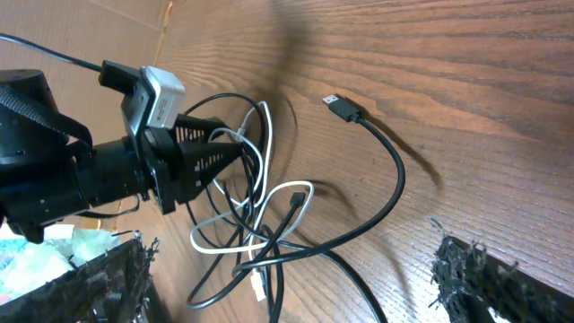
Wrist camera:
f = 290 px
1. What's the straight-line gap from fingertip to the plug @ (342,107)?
18.4 cm
